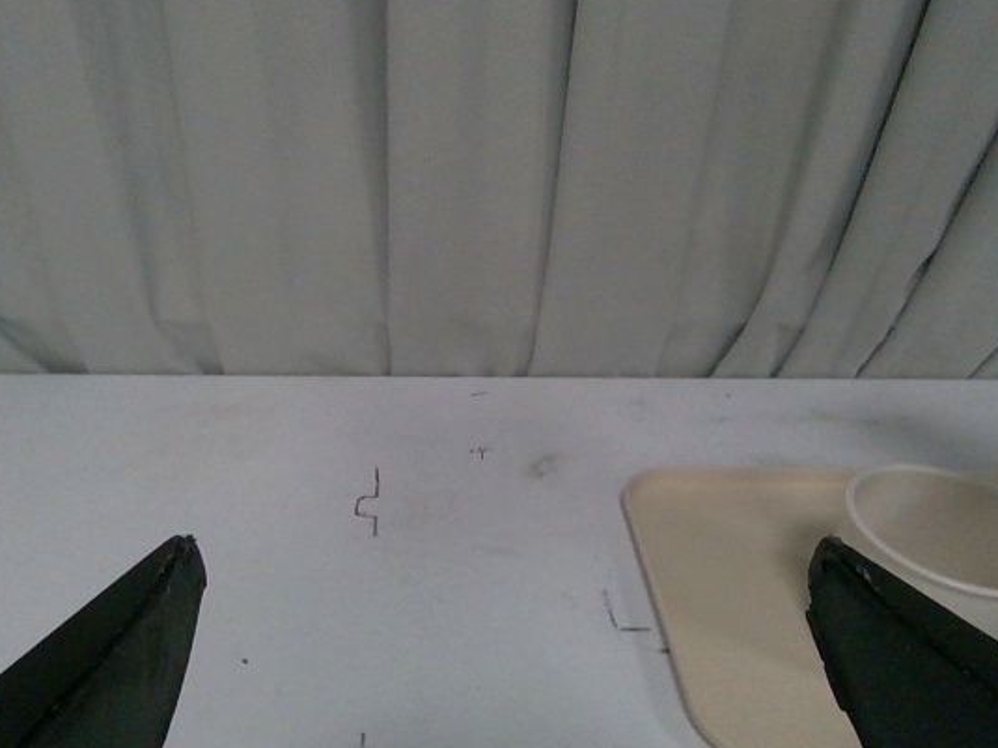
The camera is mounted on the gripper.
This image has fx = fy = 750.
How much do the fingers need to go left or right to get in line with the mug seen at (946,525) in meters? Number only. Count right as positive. 0.263
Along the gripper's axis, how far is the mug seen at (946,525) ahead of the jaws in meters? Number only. 0.217
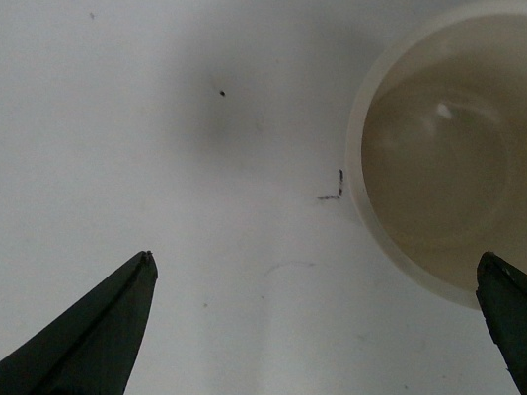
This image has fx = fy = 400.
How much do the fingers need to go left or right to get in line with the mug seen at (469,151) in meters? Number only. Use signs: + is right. 0.086
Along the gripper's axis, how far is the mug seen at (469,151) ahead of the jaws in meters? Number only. 0.090
